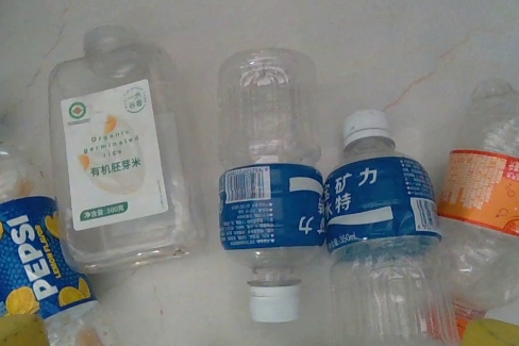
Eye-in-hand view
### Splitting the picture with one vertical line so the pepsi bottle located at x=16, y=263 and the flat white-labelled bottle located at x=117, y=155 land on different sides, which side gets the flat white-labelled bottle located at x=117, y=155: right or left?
right

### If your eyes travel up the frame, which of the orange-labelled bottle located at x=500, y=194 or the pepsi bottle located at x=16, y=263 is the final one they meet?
the orange-labelled bottle

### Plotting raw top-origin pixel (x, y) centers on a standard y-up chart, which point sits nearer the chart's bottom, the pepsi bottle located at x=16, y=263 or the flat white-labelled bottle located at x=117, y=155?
the flat white-labelled bottle

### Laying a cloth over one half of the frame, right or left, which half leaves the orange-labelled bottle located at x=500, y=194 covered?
right

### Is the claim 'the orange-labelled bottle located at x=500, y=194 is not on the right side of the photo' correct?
no

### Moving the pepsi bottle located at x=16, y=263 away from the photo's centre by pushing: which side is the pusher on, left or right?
right

